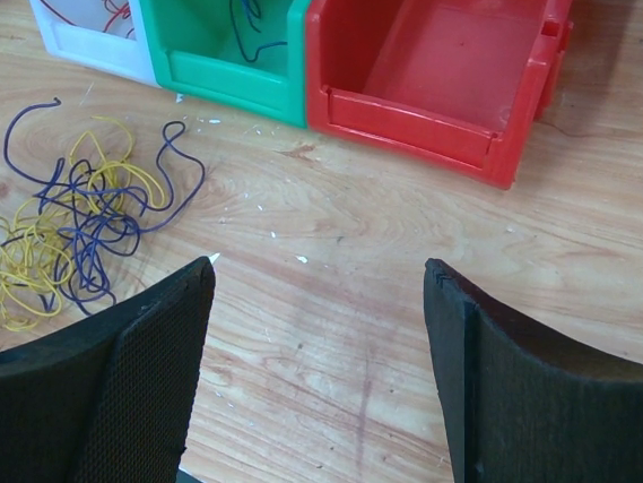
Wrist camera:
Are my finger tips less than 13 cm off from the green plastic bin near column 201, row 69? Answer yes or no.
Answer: No
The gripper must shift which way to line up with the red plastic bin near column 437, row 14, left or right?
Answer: Right
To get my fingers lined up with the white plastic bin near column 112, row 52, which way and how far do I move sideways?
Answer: Left 16 cm
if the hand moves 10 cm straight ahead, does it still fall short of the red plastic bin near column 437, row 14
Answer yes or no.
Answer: Yes
